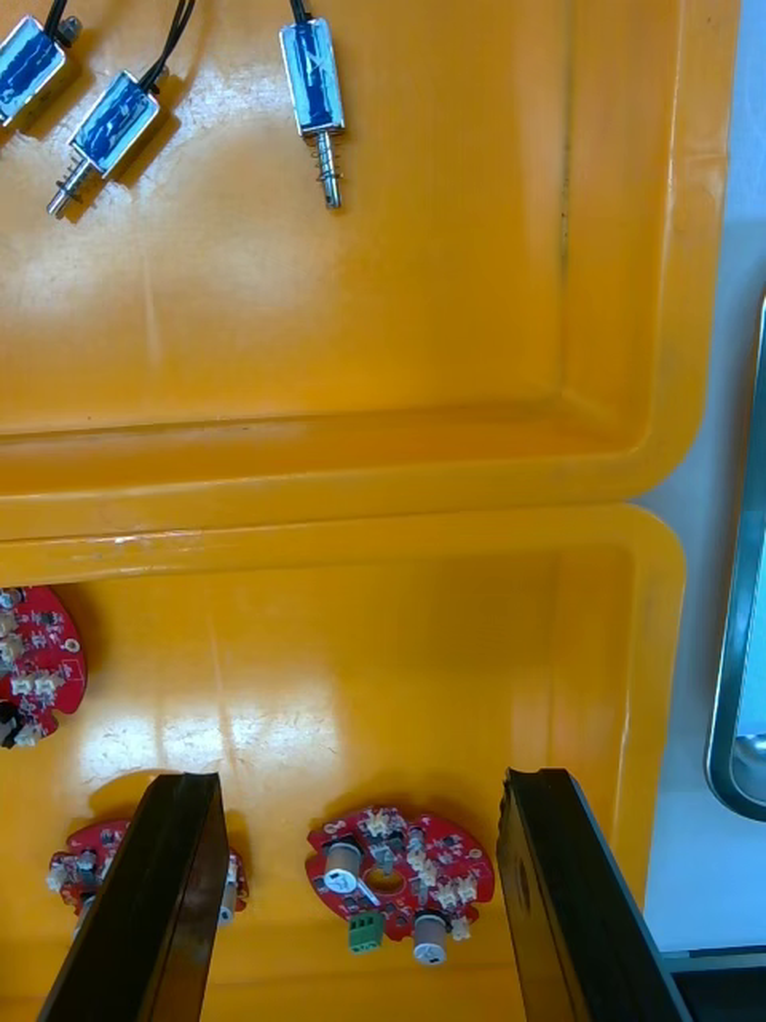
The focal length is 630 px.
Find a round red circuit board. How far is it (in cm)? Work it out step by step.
Location: (394, 887)
Opposite edges: (306, 868), (490, 899)
Size in the image = √((490 - 306)² + (899 - 868)²) = 187 px
True size ≈ 9.1 cm
Distance = focal length · true size / size in the image = 630 · 9.1 / 187 = 30.7 cm
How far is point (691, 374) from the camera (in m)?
0.177
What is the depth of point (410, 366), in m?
0.238
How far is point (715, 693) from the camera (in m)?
0.272
